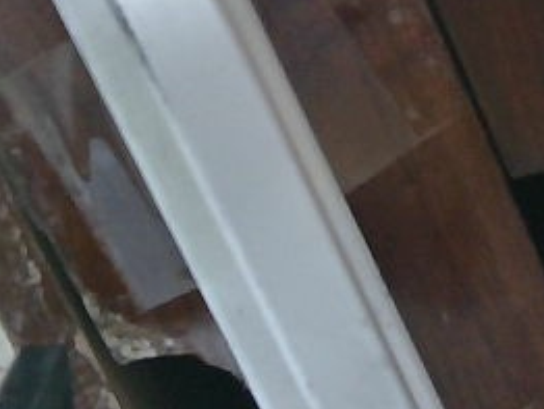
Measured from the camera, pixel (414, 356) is 0.170m away.
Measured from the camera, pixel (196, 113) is 0.136m away.
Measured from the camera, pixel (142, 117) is 0.161m away.
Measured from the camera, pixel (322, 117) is 0.174m away.
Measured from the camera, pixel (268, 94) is 0.142m away.
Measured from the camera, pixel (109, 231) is 0.172m away.
